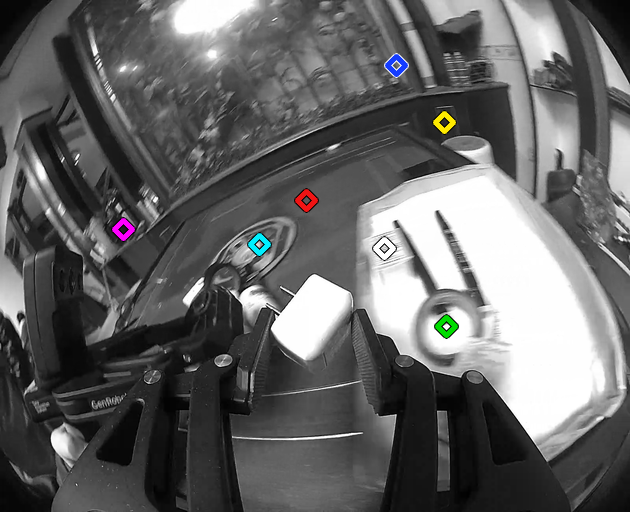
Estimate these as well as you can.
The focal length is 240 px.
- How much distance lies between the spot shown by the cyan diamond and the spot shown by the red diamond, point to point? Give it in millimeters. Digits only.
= 137
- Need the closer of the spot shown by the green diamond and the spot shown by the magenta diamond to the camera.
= spot shown by the green diamond
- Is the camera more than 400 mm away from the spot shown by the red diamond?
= Yep
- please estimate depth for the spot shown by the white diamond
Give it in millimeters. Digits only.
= 227
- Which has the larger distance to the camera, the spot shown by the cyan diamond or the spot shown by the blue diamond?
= spot shown by the blue diamond
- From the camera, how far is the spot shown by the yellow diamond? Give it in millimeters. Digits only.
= 1119
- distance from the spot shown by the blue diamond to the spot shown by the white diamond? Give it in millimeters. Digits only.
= 1449
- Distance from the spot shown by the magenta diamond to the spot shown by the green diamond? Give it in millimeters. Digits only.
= 2132
